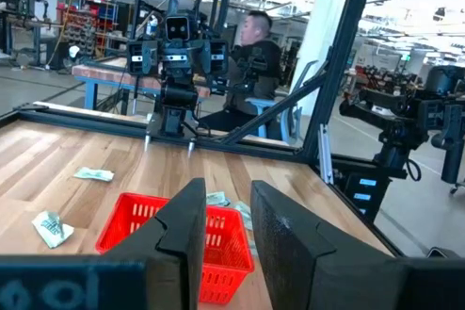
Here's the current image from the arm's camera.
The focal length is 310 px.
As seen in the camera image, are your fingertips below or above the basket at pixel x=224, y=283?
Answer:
above
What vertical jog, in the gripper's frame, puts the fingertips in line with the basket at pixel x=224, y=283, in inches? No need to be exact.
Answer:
down: 7 in
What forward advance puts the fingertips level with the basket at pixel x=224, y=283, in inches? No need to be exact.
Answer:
~5 in
